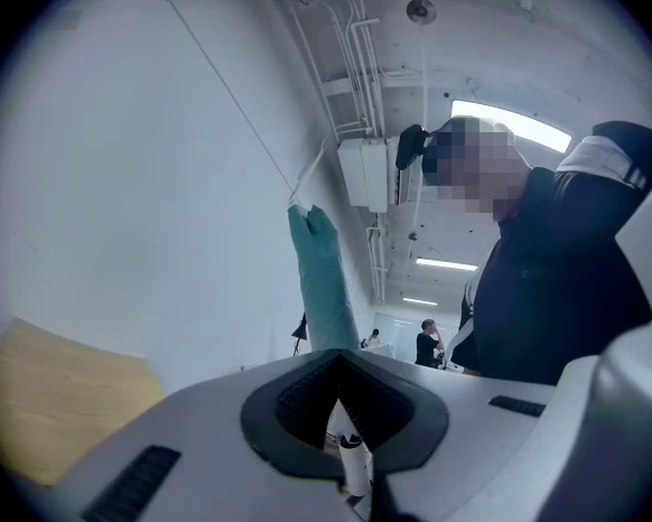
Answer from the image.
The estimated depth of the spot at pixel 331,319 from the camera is twenty centimetres.
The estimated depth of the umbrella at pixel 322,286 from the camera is twenty-two centimetres.
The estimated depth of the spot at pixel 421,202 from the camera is two hundred fifty-seven centimetres.
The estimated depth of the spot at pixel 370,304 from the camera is six hundred nine centimetres.
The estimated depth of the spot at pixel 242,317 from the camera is one hundred six centimetres.
